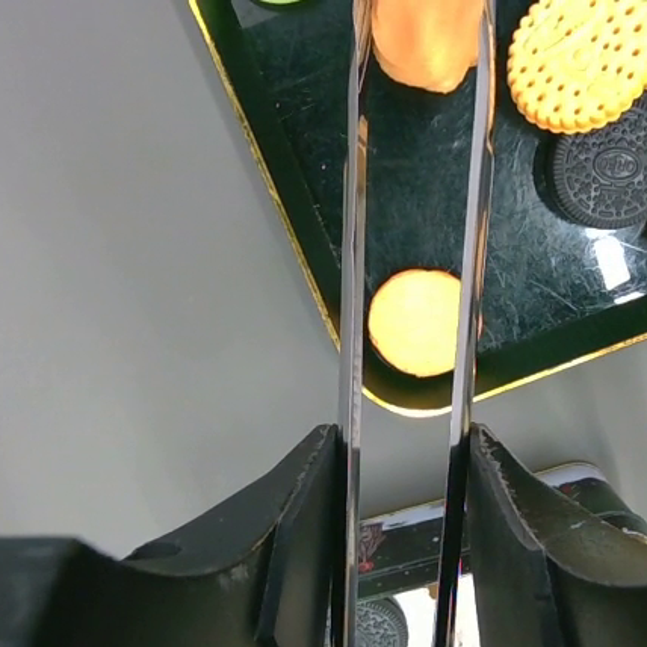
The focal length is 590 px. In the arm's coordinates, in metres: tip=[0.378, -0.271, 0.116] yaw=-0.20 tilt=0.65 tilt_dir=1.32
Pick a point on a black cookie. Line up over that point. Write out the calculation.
Black cookie: pixel (612, 173)
Going straight down, the gripper lands at: (395, 365)
Offset right in the image ≈ 0.077 m
Offset up in the image ≈ 0.071 m
Image right, in the arm's axes = (cos(yaw), sin(yaw)) = (cos(-0.20), sin(-0.20)) = (0.980, -0.199)
Image up, in the arm's axes = (-sin(yaw), cos(yaw)) = (0.199, 0.980)
Move = offset right · image right + offset up · image up = 0.077 · (0.980, -0.199) + 0.071 · (0.199, 0.980) = (0.090, 0.054) m
New position = tip + move = (0.378, -0.271) + (0.090, 0.054) = (0.468, -0.217) m
Length of the move = √(0.090² + 0.054²) = 0.105 m
Lined up before moving (within 0.02 m)? 0.105 ≥ 0.02, so no
